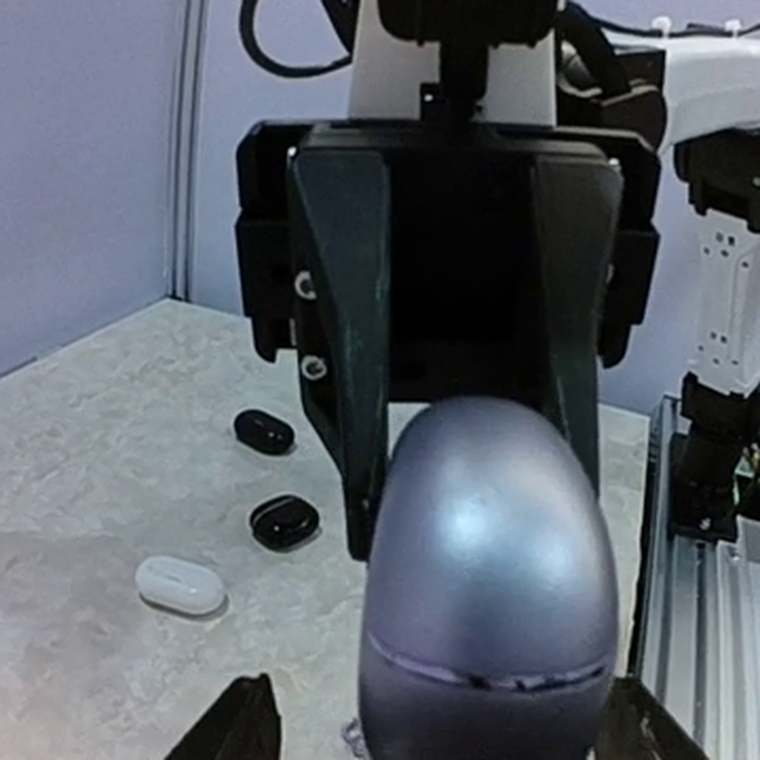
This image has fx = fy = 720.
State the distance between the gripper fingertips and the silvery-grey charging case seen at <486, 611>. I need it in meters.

Something like 0.04 meters.

